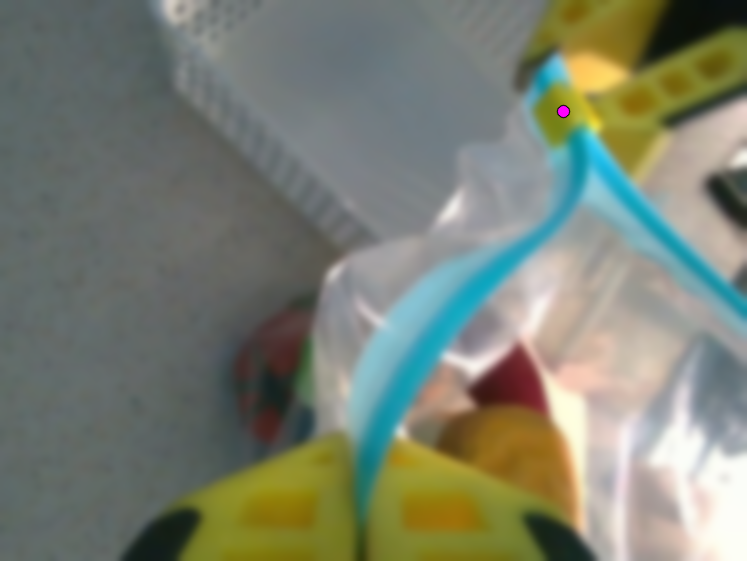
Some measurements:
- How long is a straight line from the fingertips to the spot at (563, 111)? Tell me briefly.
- Approximately 8.1 centimetres.
